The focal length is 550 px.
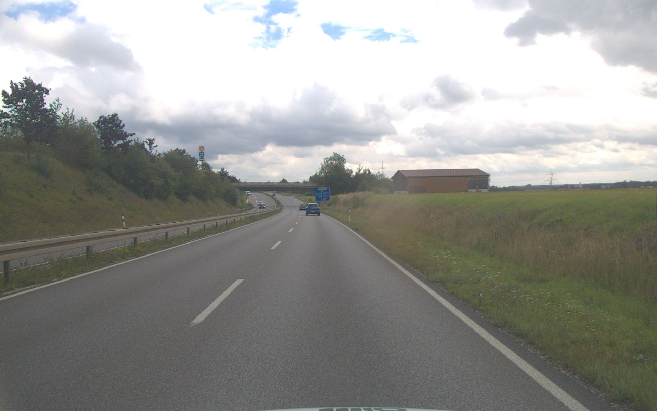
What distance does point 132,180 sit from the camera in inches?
2903

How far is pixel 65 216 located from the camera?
148 feet

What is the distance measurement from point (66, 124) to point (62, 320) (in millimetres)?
63078

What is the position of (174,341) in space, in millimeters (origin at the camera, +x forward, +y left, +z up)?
(6230, 1802, -1498)

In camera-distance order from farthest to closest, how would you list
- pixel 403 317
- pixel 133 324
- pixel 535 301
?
1. pixel 535 301
2. pixel 403 317
3. pixel 133 324

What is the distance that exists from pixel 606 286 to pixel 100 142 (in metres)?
66.3

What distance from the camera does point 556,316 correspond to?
744cm

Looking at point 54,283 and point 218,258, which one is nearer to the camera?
point 54,283

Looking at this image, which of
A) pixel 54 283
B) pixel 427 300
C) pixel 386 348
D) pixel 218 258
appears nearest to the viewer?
pixel 386 348

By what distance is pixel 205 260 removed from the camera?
50.1 feet

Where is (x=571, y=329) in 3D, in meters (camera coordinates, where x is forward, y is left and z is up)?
(6.87, -2.96, -1.50)

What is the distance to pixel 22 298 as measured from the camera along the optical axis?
9.13 metres

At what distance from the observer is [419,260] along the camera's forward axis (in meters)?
14.8

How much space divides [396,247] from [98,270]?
382 inches

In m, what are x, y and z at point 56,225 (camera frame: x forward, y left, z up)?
(41.50, 20.84, -1.69)

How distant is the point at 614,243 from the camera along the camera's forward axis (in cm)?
1294

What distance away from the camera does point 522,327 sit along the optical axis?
686 centimetres

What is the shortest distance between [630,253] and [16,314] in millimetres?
11432

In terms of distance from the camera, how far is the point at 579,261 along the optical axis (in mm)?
12952

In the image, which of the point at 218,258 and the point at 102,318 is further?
the point at 218,258

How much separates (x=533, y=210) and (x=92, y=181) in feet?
171

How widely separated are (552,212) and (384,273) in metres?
9.43

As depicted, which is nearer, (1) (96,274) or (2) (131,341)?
(2) (131,341)
